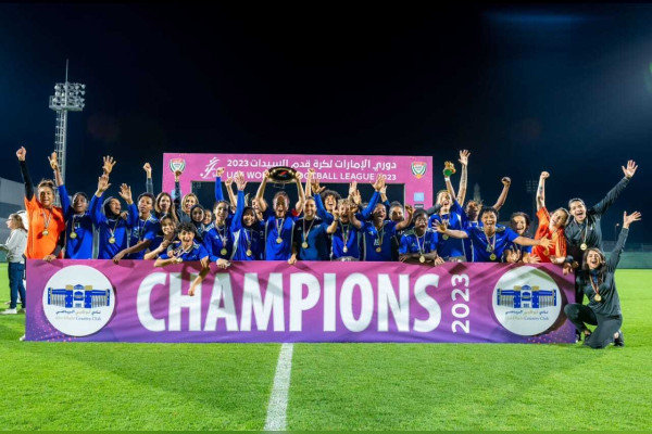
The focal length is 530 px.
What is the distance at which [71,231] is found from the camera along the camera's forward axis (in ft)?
24.8

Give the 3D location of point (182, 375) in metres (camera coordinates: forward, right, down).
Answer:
(5.02, -1.37, 1.51)

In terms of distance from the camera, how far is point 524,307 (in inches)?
275

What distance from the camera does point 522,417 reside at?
12.7 ft

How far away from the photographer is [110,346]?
6504mm

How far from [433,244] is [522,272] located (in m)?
1.25

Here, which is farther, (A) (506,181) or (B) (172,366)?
(A) (506,181)

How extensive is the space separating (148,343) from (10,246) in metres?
4.61

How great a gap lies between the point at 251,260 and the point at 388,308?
1.97 meters

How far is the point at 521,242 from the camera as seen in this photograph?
7371mm

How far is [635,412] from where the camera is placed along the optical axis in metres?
3.97

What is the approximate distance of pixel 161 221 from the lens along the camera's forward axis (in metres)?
7.46

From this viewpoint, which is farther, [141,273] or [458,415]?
[141,273]

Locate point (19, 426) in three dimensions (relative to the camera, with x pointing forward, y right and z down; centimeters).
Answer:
(353, -206, 141)

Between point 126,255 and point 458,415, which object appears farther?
point 126,255

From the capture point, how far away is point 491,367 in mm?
5512

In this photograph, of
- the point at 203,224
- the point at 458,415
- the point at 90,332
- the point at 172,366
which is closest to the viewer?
the point at 458,415

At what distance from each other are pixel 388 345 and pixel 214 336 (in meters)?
2.25

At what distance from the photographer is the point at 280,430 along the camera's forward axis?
3514 mm

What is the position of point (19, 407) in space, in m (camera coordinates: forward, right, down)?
(3.96, -2.30, 1.43)

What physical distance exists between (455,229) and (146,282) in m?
4.48

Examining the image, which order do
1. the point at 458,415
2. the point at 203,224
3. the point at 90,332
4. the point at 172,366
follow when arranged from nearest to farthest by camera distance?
1. the point at 458,415
2. the point at 172,366
3. the point at 90,332
4. the point at 203,224

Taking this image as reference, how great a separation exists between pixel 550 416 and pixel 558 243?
4053mm
